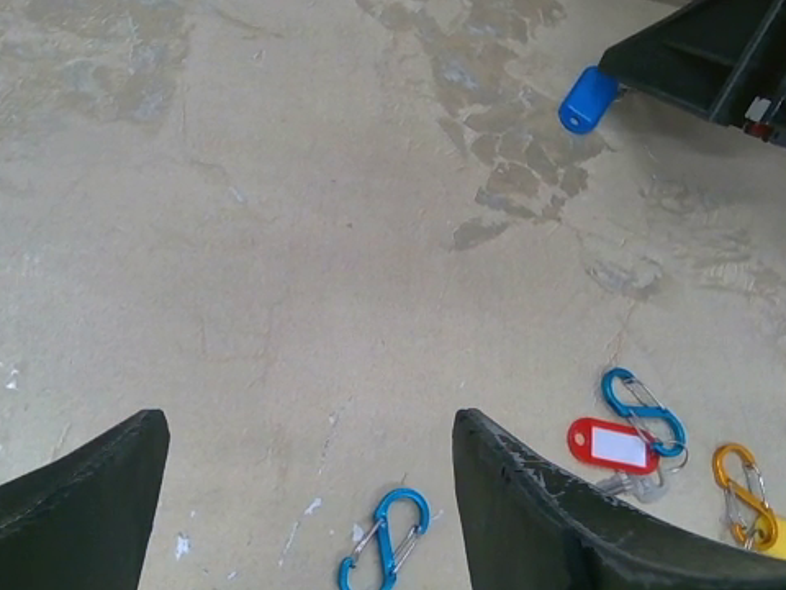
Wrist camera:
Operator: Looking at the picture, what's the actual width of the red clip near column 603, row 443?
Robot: I'd put it at 0.8 in.
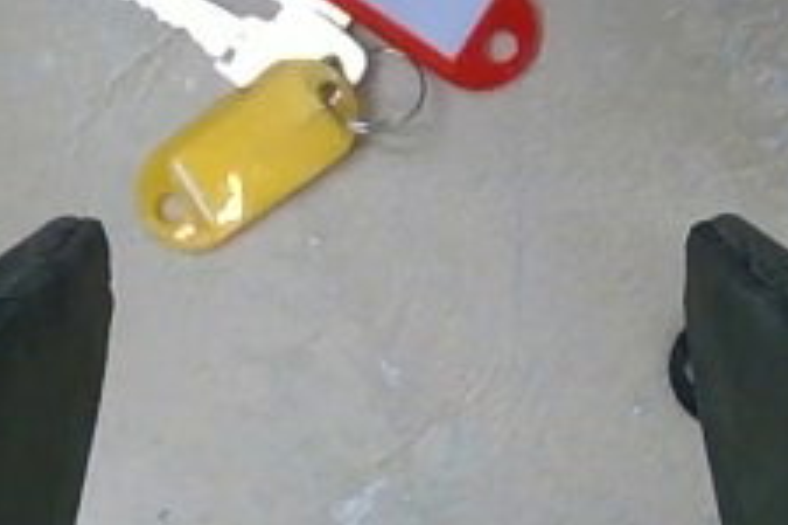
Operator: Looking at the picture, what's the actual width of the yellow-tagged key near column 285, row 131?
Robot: I'd put it at 0.9 in.
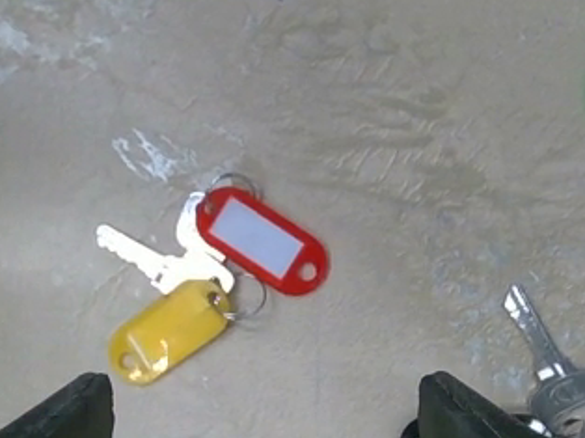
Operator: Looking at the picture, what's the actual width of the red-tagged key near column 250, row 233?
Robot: I'd put it at 0.8 in.
